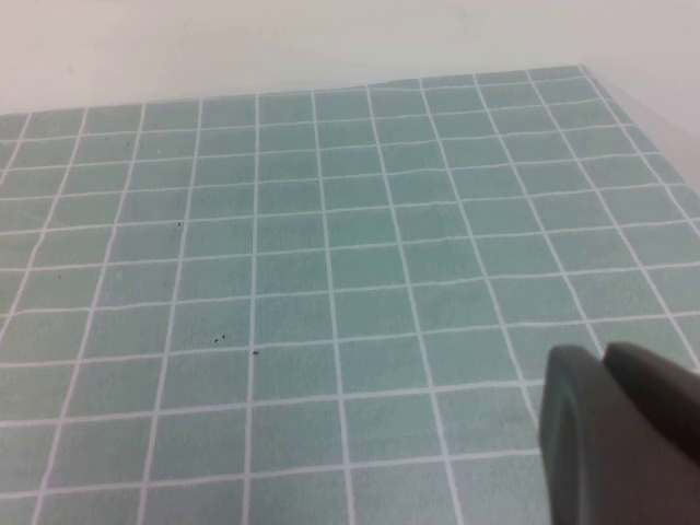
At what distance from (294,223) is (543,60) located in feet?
0.989

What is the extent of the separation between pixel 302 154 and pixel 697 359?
30.9 cm

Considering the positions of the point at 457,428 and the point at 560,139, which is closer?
the point at 457,428

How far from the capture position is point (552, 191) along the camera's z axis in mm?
476

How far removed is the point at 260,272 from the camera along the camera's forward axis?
1.386ft

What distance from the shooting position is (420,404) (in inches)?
13.55

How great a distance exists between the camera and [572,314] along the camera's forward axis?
388 mm

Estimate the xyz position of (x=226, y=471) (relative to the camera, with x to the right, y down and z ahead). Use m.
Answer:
(-0.055, 0.098, 0.320)

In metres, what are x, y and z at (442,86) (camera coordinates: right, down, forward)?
(0.090, -0.163, 0.591)

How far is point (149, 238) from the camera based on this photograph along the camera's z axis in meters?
0.451

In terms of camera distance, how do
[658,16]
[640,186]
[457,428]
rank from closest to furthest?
[457,428], [640,186], [658,16]

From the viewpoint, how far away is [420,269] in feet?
1.380

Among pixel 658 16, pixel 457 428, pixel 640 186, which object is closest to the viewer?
pixel 457 428

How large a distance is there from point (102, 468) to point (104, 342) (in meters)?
0.083

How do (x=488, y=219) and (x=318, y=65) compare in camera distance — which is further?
(x=318, y=65)

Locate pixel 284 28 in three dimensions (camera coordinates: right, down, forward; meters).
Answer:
(-0.047, -0.202, 0.556)

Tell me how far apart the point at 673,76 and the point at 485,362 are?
1.337ft

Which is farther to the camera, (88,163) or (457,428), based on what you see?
(88,163)

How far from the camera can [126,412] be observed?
0.347 meters

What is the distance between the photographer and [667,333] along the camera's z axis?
0.375 metres

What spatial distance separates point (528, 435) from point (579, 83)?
37.7 cm

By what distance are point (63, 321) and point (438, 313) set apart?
223mm

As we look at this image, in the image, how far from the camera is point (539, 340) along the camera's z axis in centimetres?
37.4
